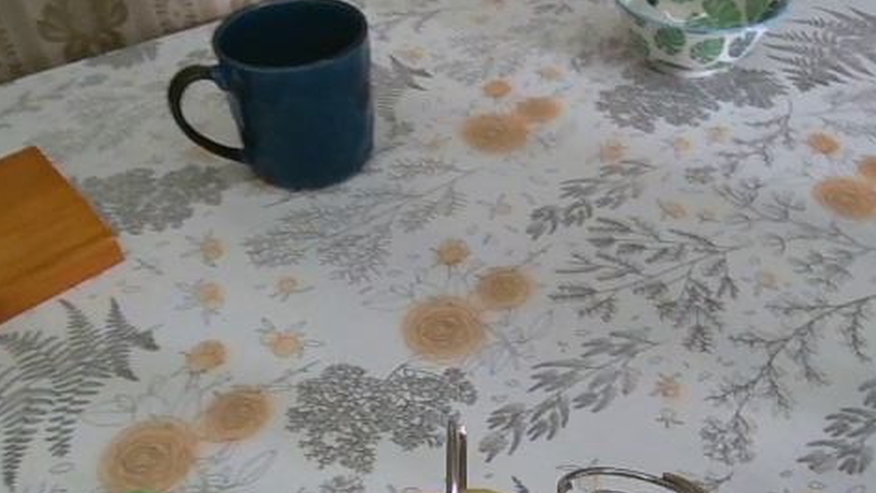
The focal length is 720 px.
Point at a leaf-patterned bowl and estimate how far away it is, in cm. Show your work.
Position in the image: (699, 10)
Opposite edges: (628, 15), (780, 15)
Apparent span = 780 − 628 = 152 px
Actual span ≈ 10.6 cm
Depth = focal length × actual span ÷ apparent span = 720 × 10.6 ÷ 152 = 50.2 cm
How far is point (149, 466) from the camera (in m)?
0.309
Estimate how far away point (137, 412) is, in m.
0.329
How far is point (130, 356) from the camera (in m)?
0.352
